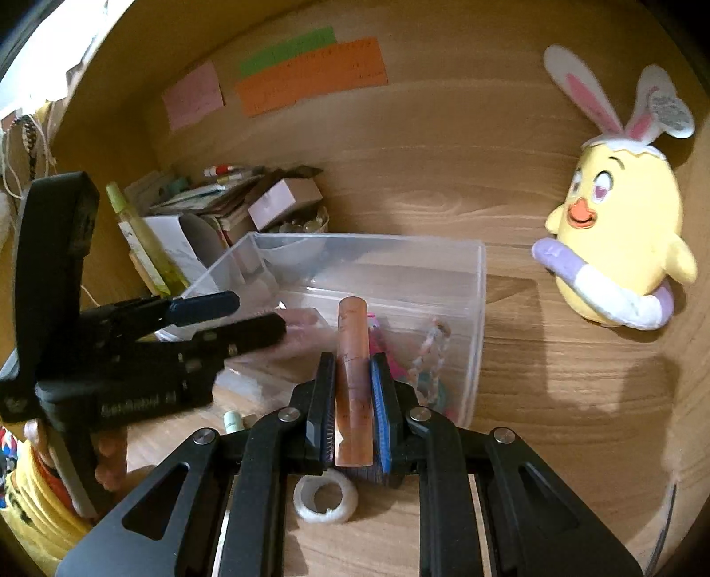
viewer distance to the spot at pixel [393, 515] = 13 centimetres
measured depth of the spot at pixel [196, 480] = 5 centimetres
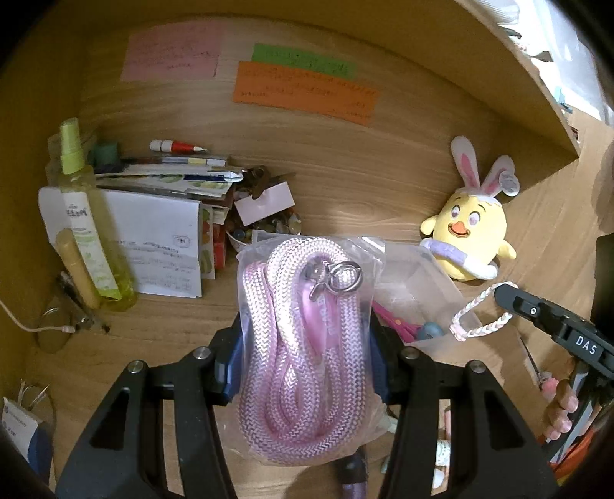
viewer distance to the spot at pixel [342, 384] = 9 centimetres
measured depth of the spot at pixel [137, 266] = 22 centimetres
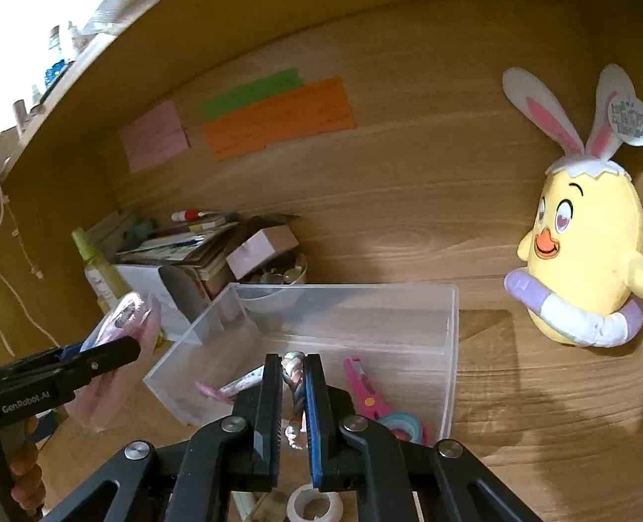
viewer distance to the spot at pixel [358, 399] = 25 centimetres
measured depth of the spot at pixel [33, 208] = 33 centimetres
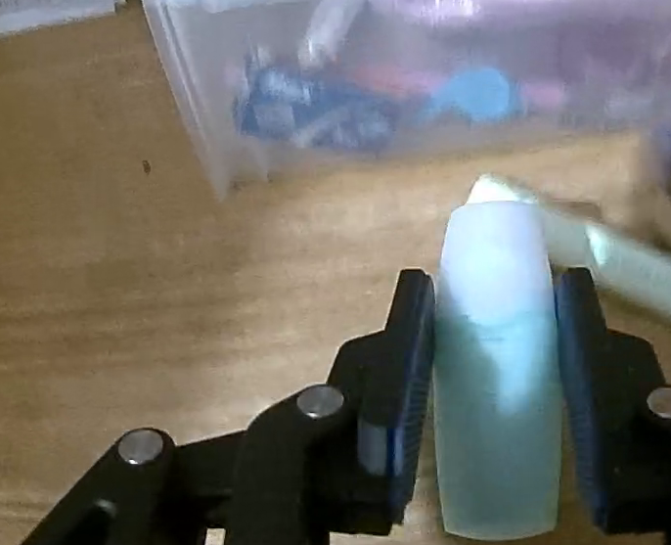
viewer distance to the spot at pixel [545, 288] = 12 centimetres
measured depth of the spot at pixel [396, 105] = 17 centimetres
